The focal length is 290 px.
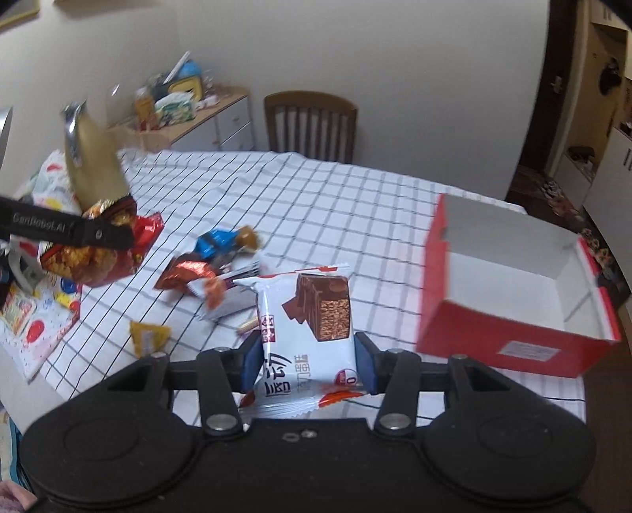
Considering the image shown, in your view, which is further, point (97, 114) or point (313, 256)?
point (97, 114)

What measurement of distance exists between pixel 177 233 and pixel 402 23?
109.5 centimetres

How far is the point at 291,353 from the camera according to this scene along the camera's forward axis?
120 millimetres

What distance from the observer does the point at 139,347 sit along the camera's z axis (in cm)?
31.1

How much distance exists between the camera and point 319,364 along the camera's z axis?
12.0 centimetres

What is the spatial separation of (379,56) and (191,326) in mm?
1155

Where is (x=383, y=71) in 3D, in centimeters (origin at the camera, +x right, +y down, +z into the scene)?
(29.2, -79.5, 95.9)

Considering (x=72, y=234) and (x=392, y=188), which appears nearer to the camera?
(x=72, y=234)

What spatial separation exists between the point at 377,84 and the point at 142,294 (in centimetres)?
113.1

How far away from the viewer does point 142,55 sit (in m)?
0.82

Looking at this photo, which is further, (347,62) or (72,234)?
(347,62)

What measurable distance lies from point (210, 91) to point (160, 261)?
992 mm

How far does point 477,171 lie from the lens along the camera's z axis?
1.14 meters

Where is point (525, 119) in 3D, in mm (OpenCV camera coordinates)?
(917, -639, 882)

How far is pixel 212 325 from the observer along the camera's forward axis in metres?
0.37

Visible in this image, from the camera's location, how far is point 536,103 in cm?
179.5

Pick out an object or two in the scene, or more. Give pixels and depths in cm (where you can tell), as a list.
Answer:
- brown foil packet [190, 273]: 37.3 cm
- orange-red snack bag [98, 252]
- open red cardboard box [510, 291]: 38.9 cm
- small yellow sachet [148, 335]: 32.3 cm
- white wafer packet [306, 335]: 12.4 cm
- blue packet [215, 242]: 41.0 cm

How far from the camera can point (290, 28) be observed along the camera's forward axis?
89.9 cm
